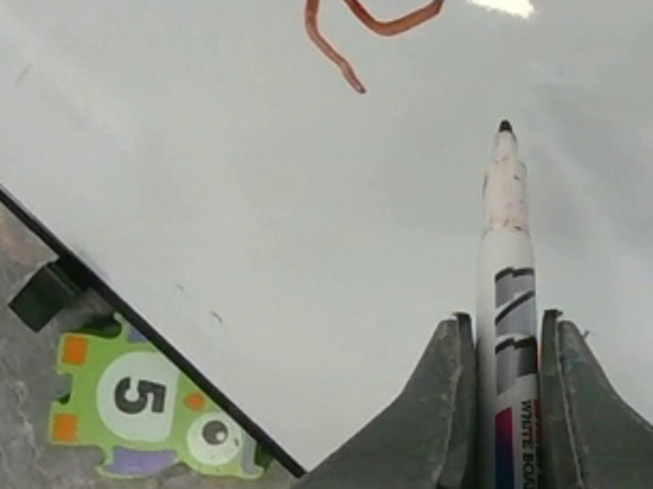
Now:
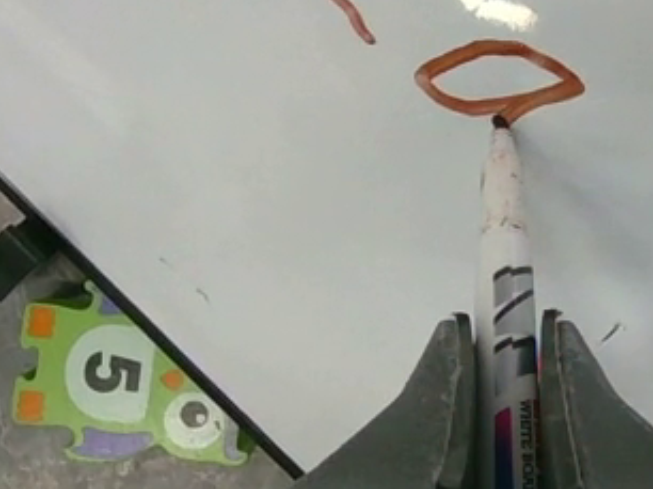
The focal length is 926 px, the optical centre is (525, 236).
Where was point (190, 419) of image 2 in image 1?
[212, 437]
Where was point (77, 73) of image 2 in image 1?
[115, 125]
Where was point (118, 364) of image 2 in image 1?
[145, 387]
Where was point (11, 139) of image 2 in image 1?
[51, 185]
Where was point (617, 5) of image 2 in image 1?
[587, 59]
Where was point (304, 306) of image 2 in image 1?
[317, 328]
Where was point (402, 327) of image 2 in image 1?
[406, 344]
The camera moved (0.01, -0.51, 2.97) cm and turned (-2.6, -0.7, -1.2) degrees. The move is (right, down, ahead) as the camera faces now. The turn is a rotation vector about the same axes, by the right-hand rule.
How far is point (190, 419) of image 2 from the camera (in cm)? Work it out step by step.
In image 1: (212, 437)
Lens distortion: small
Corrected for the turn = (212, 437) rotated by (2.6, 0.7, 1.2) degrees = (224, 386)
Disparity in x = 224 − 190 = 34 px
Pixels from centre = 224 − 525 = -301 px
Depth = (focal length × move right − pixels from centre × move ahead) ÷ disparity = (926 × 0.01 − (-301) × 2.97) ÷ 34 = (9.26 − (-893.97)) ÷ 34 = 903.23 ÷ 34 = 26.6 cm
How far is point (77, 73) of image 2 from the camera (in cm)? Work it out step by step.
In image 1: (115, 125)
Lens distortion: small
Corrected for the turn = (115, 125) rotated by (2.6, 0.7, 1.2) degrees = (129, 74)
Disparity in x = 129 − 77 = 52 px
Pixels from centre = 129 − 525 = -396 px
Depth = (focal length × move right − pixels from centre × move ahead) ÷ disparity = (926 × 0.01 − (-396) × 2.97) ÷ 52 = (9.26 − (-1176.12)) ÷ 52 = 1185.38 ÷ 52 = 22.8 cm
